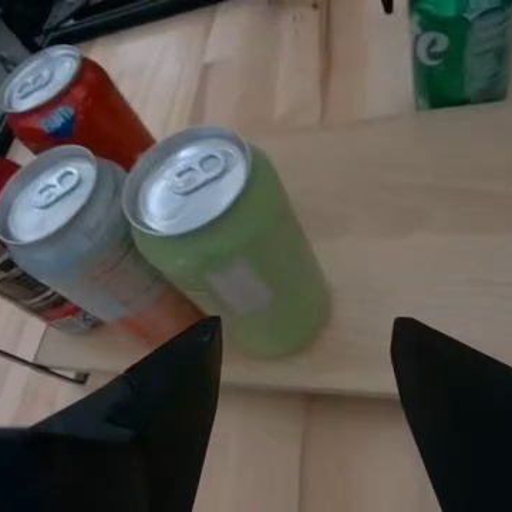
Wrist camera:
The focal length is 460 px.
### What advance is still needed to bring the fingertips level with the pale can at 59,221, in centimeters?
Measured along the approach axis, the fingertips are short of the pale can at 59,221 by 8.1 cm.

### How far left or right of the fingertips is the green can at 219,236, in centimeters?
Relative to the jaws, the side-to-side position of the green can at 219,236 is 2.8 cm to the left.

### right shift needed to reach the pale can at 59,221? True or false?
False

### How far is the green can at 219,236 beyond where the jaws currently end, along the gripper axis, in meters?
Along the gripper's pointing direction, the green can at 219,236 lies ahead of the fingertips by 0.063 m.

